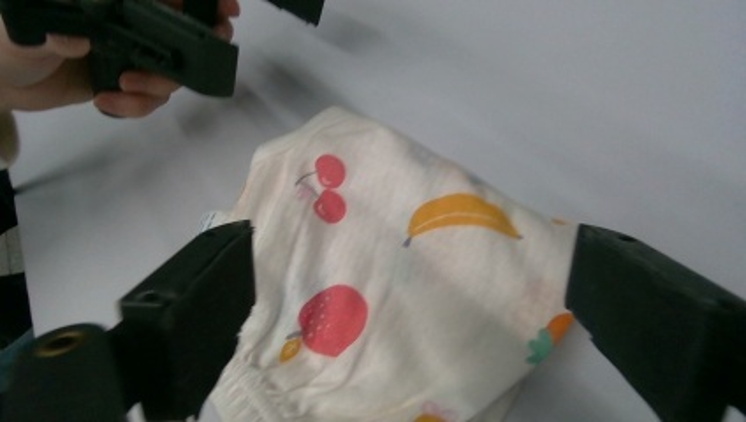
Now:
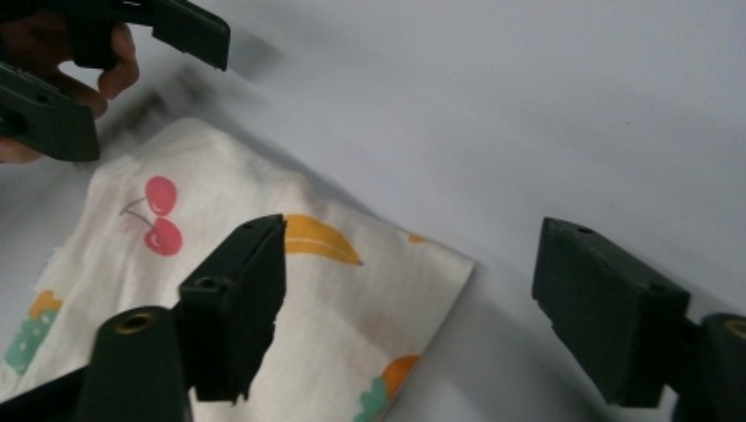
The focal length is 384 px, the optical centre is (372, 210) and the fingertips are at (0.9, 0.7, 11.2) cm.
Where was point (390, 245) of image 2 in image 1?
[544, 224]
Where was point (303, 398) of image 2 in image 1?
[472, 344]
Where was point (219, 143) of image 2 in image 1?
[378, 130]
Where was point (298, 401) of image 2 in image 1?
[467, 346]
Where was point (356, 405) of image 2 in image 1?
[525, 349]
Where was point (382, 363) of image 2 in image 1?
[546, 317]
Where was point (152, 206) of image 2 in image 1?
[321, 179]
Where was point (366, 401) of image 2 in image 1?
[535, 346]
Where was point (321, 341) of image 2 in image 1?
[489, 298]
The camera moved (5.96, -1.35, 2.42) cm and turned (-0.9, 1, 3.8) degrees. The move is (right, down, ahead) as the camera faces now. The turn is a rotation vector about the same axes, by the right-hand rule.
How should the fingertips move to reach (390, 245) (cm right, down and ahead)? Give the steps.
In image 1: (544, 224)
Lens distortion: small
Without the rotation = (544, 224) rotated by (0.9, -1, -3.8) degrees = (536, 207)
Shift in x = 536 - 390 = 146 px
Pixels from centre = 536 - 372 = 164 px
Depth = (focal length * move right - pixels from centre * move ahead) / shift = (384 * 5.96 - 164 * 2.42) / 146 = (2288.64 - 396.88) / 146 = 1891.76 / 146 = 13.0 cm
Right of the camera = (x - centre x) * depth / focal length = (390 - 372) * 13.0 / 384 = 0.6 cm
Down from the camera = (y - centre y) * depth / focal length = (245 - 210) * 13.0 / 384 = 1.2 cm
Offset = (right, down, depth) - fingertips = (0.6, 1.2, 13.0) - (0.9, 0.7, 11.2) = (-0.3, 0.5, 1.8) cm
Would closing now pinch that exact spot? maybe
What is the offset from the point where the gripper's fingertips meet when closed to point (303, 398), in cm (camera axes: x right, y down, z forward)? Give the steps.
In image 1: (472, 344)
Lens distortion: small
Without the rotation = (472, 344) rotated by (0.9, -1, -3.8) degrees = (473, 330)
Shift in x = 473 - 303 = 170 px
Pixels from centre = 473 - 372 = 101 px
Depth = (focal length * move right - pixels from centre * move ahead) / shift = (384 * 5.96 - 101 * 2.42) / 170 = (2288.64 - 244.42) / 170 = 2044.22 / 170 = 12.0 cm
Right of the camera = (x - centre x) * depth / focal length = (303 - 372) * 12.0 / 384 = -2.2 cm
Down from the camera = (y - centre y) * depth / focal length = (398 - 210) * 12.0 / 384 = 5.9 cm
Offset = (right, down, depth) - fingertips = (-2.2, 5.9, 12.0) - (0.9, 0.7, 11.2) = (-3.1, 5.2, 0.8) cm
Would closing now pinch that exact spot? no
